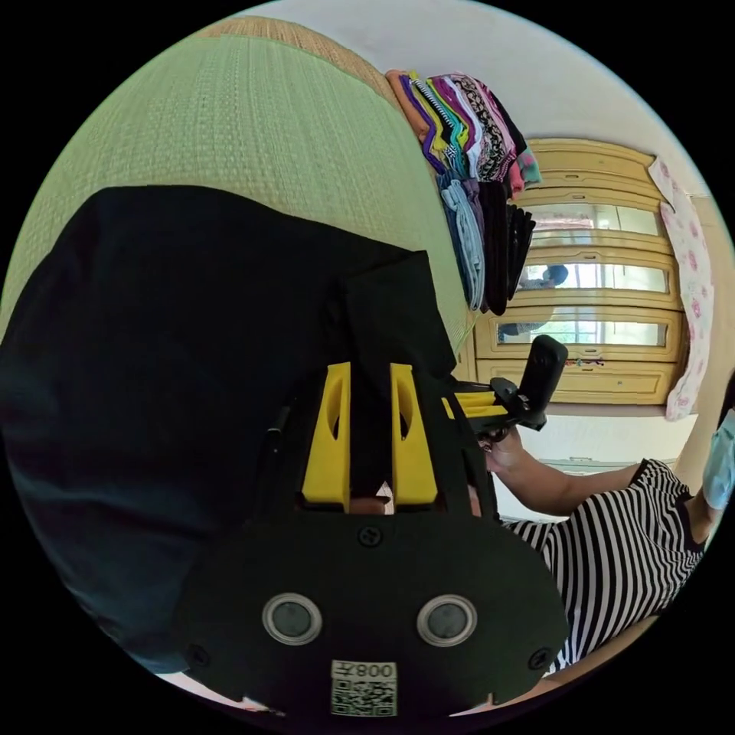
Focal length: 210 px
pixel (x=488, y=543) range from camera: 4.3 centimetres
shallower of pixel (x=318, y=187) and pixel (x=189, y=307): Pixel (x=189, y=307)
larger camera distance pixel (x=511, y=332) or pixel (x=213, y=223): Pixel (x=511, y=332)
pixel (x=187, y=293) distance from viewpoint: 9.0 centimetres
